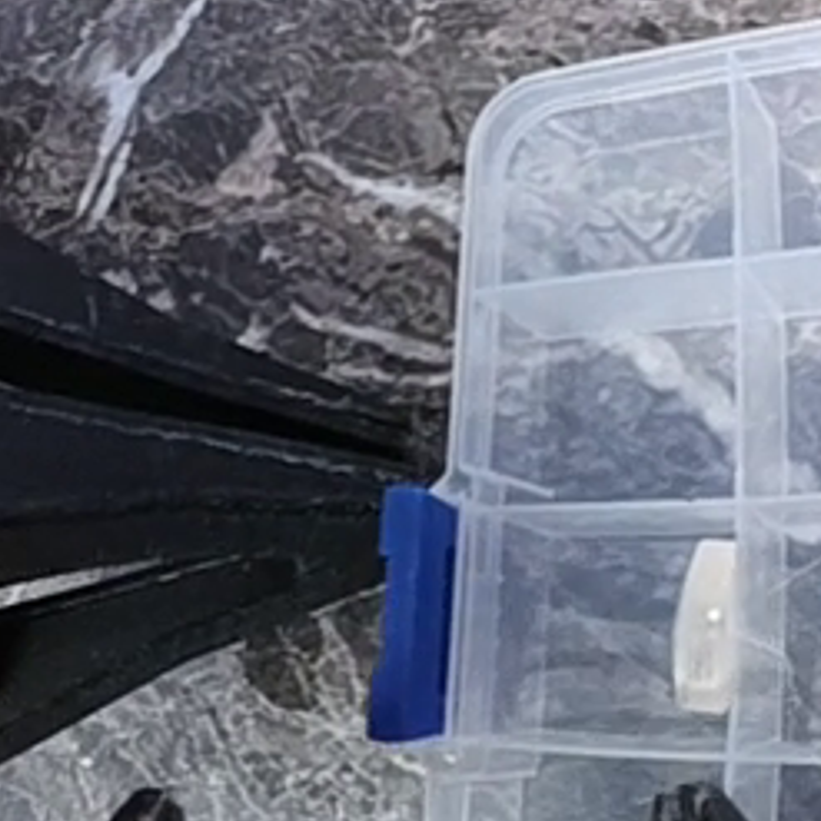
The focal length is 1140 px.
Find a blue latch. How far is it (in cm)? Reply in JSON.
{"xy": [413, 613], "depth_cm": 10.6}
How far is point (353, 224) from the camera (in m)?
0.17
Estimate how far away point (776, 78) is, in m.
0.13
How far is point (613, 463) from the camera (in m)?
0.14
